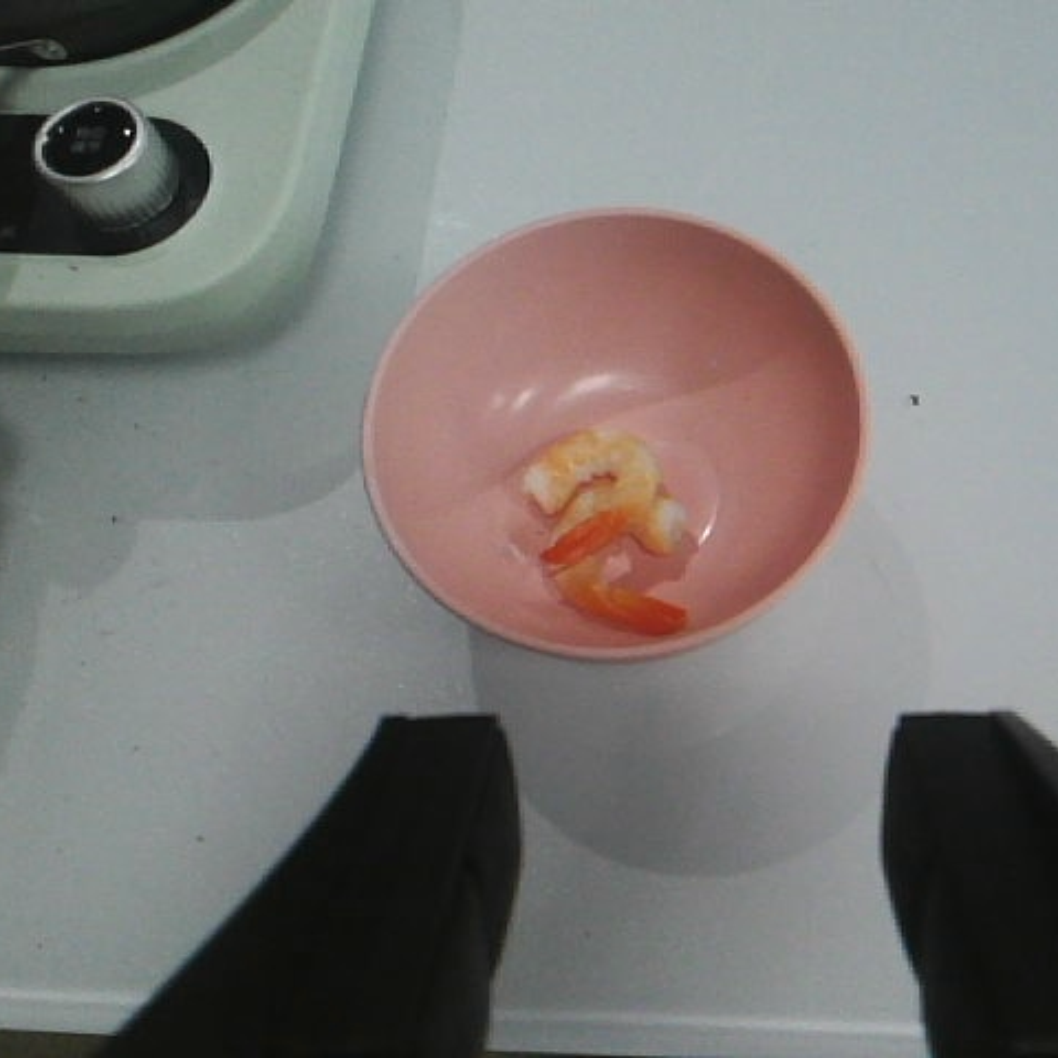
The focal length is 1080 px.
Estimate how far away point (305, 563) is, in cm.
33.9
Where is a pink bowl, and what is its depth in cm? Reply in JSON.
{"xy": [653, 325], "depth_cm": 33.6}
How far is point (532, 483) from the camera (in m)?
0.327
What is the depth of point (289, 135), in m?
0.331
